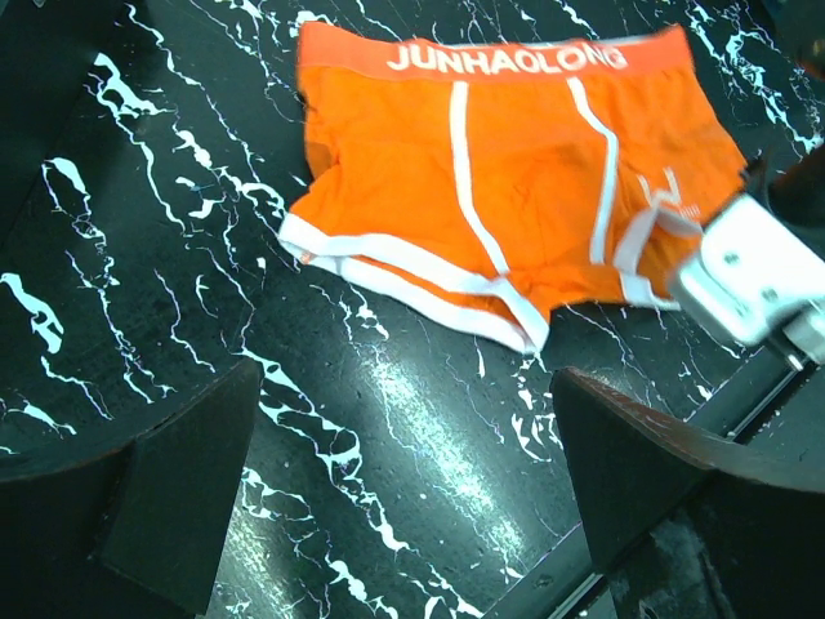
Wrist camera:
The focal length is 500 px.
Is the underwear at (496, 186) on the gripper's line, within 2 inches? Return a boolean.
false
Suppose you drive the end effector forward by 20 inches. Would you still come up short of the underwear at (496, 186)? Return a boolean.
false
